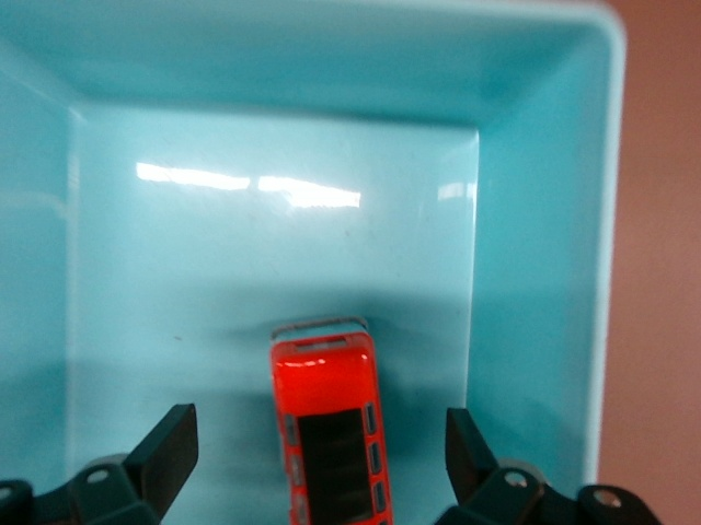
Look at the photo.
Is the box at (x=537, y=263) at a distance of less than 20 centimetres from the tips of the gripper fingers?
Yes
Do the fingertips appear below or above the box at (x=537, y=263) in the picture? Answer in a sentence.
In the picture, the fingertips are below the box at (x=537, y=263).
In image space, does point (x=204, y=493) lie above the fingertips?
No.
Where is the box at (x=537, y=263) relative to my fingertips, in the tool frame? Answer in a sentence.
It's 8.7 centimetres to the right, 5.9 centimetres up and 1.7 centimetres forward.
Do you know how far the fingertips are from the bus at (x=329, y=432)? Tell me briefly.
approx 2.2 centimetres
